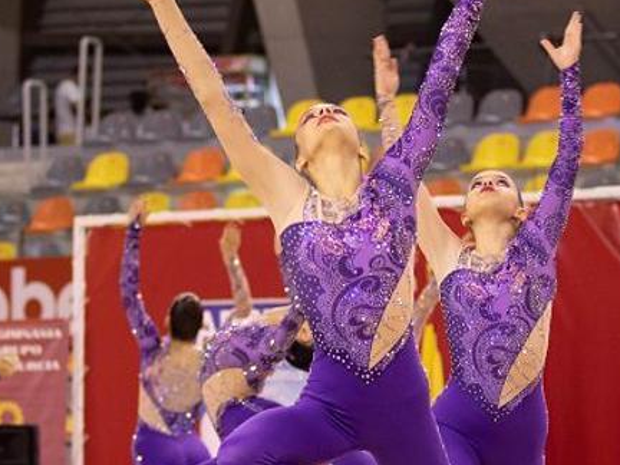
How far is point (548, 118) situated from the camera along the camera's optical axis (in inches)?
778

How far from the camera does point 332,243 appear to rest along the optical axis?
8.86 m

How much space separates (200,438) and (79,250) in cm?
140

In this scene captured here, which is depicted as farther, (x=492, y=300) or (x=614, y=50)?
(x=614, y=50)

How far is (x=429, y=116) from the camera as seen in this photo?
8830 millimetres

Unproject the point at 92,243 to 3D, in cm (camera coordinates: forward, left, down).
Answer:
(1478, 118, 6)

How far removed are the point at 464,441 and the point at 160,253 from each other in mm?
4237

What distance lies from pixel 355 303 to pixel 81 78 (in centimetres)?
1309

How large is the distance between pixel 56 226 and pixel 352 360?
11.3 meters

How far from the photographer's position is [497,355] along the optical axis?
34.9ft

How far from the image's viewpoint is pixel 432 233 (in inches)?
422

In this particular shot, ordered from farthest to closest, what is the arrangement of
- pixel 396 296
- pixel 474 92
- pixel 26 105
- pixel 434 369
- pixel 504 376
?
pixel 474 92 → pixel 26 105 → pixel 434 369 → pixel 504 376 → pixel 396 296

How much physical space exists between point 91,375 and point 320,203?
5869mm

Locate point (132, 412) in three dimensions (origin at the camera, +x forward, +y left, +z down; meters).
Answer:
(14.51, 0.94, 0.96)

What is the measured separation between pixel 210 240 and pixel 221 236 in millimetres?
248

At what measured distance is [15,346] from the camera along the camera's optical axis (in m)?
14.4

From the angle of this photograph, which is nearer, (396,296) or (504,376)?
(396,296)

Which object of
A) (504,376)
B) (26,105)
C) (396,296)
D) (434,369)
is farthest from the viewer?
(26,105)

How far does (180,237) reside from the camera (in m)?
14.4

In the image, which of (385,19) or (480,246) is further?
(385,19)

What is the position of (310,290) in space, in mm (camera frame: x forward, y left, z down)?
(8816, -2, 187)

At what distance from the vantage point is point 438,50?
8.78 metres

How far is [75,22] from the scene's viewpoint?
95.9ft
